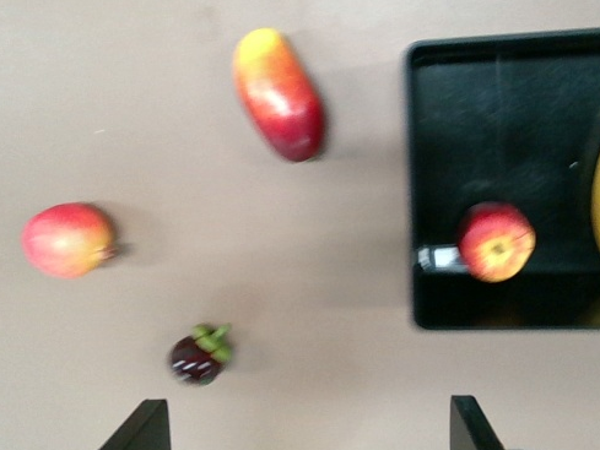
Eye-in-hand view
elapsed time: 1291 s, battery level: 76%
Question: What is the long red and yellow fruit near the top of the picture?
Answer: A mango

Question: Please report the left/right offset of the dark mangosteen at (198, 353) from the gripper.
Answer: Around 15.0 cm left.

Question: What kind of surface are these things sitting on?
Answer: A plain beige surface

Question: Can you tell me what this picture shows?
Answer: Seen from above, a mango, a pomegranate and a dark mangosteen lie on a beige surface beside a black tray holding a red apple and part of something yellow, with two dark gripper tips at the bottom edge.

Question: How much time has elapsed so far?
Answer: The elapsed time is 1291 seconds.

